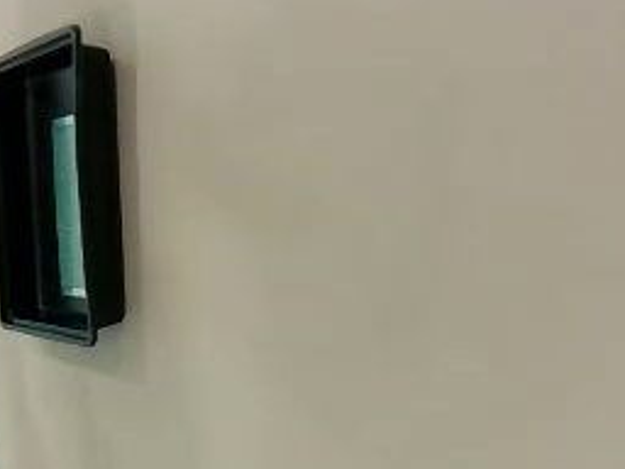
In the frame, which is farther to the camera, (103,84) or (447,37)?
(103,84)

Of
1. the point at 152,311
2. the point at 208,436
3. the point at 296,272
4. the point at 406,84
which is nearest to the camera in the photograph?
the point at 406,84

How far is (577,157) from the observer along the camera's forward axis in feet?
0.99

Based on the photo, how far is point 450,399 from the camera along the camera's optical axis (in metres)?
0.34

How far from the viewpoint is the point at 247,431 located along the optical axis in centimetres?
43.7

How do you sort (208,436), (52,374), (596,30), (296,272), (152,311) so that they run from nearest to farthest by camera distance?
1. (596,30)
2. (296,272)
3. (208,436)
4. (152,311)
5. (52,374)

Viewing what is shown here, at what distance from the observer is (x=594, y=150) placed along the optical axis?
29.6 centimetres

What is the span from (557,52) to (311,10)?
0.13 metres

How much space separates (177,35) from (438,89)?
0.18 m

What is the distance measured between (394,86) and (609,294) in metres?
0.12

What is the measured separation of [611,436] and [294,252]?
0.17m

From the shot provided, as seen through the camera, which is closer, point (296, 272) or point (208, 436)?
point (296, 272)

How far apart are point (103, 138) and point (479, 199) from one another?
0.837 ft

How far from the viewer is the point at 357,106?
0.38 m

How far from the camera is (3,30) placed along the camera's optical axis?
2.058ft

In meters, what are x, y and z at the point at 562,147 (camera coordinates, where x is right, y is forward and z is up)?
(0.090, 0.306, 0.033)

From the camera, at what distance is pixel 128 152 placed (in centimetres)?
50.8

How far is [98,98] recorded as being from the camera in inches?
19.65

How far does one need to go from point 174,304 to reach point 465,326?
0.20 metres

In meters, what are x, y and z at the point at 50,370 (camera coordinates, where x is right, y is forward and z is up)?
(-0.186, 0.595, -0.095)

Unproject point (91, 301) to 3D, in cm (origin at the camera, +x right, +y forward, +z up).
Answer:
(-12.8, 49.4, -3.8)

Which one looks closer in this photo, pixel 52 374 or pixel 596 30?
pixel 596 30

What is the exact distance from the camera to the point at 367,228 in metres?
0.38
